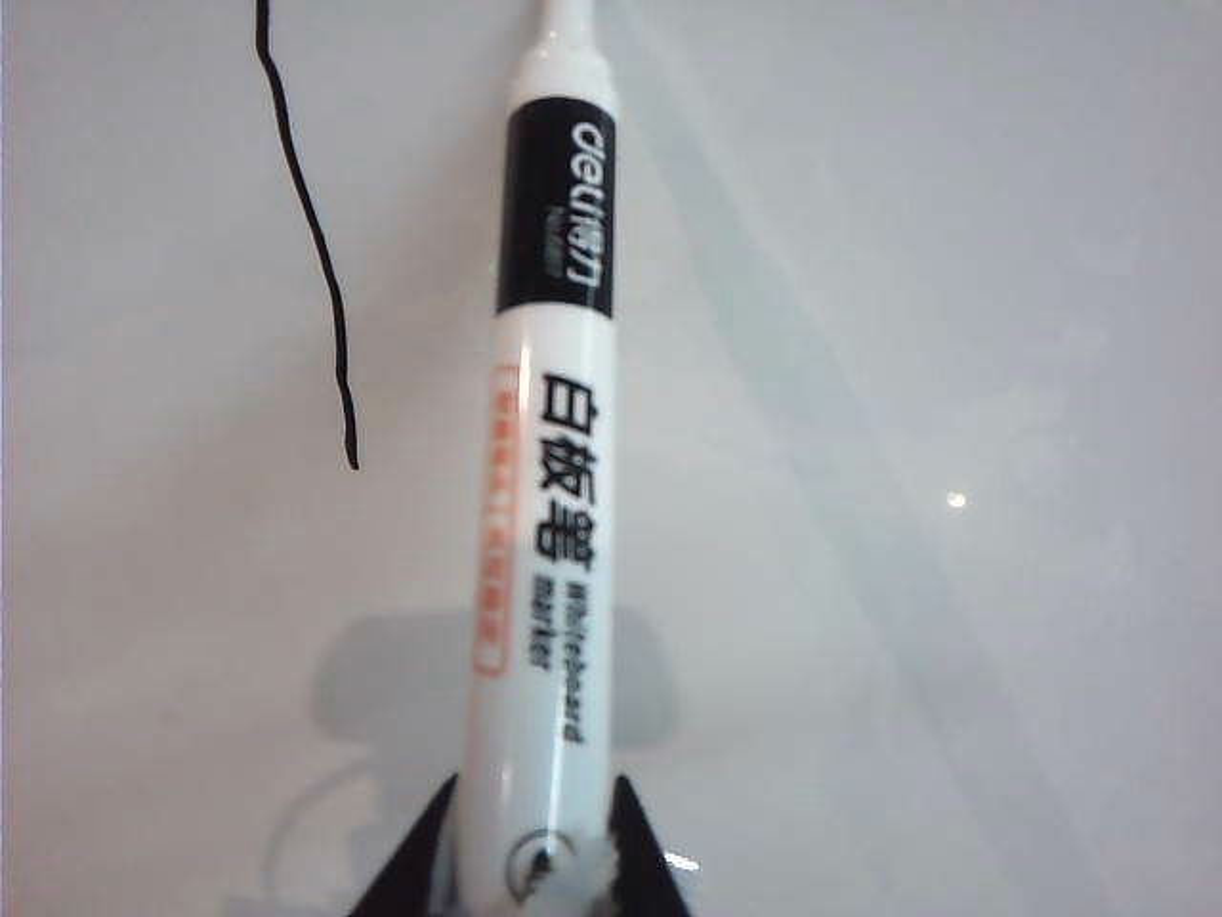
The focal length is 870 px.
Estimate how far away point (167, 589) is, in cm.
22.0
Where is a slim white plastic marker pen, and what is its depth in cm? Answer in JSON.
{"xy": [537, 778], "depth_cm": 8.3}
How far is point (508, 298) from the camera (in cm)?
9.9
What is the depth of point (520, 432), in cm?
9.3
